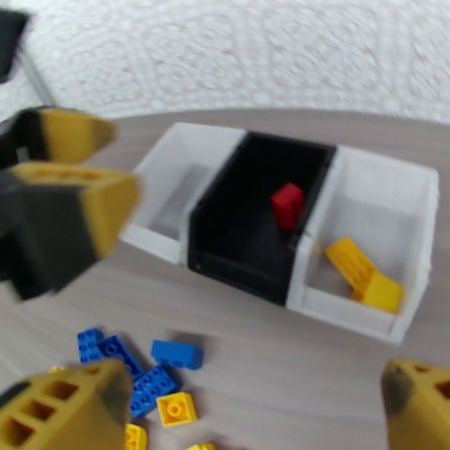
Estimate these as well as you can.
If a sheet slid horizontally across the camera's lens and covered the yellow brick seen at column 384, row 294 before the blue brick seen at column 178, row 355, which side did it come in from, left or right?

Right.

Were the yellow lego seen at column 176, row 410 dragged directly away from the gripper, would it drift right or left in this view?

Left.

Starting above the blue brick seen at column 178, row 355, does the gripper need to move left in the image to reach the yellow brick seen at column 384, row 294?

No.

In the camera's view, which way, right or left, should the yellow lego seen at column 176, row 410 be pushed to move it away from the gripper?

Left.

